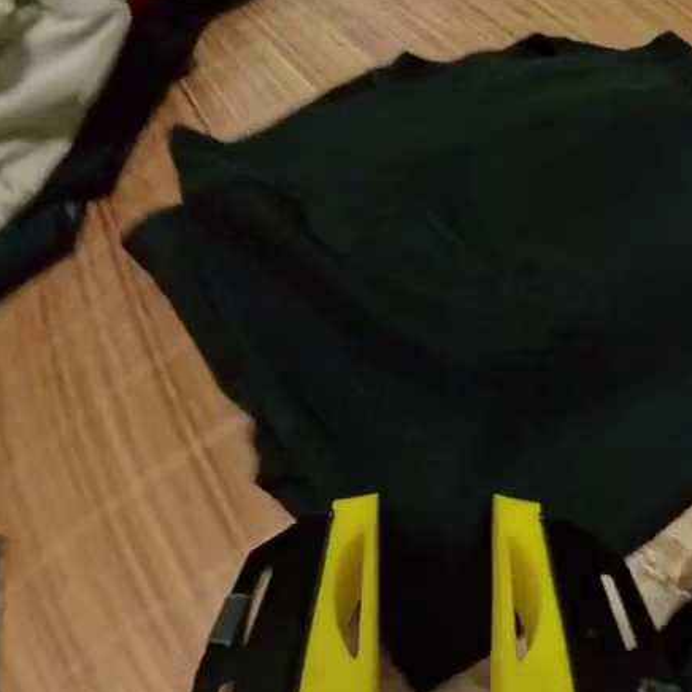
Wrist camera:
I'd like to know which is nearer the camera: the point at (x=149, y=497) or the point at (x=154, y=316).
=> point at (x=149, y=497)
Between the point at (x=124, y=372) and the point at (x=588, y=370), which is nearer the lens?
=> point at (x=588, y=370)
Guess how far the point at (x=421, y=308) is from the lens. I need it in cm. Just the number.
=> 25.4
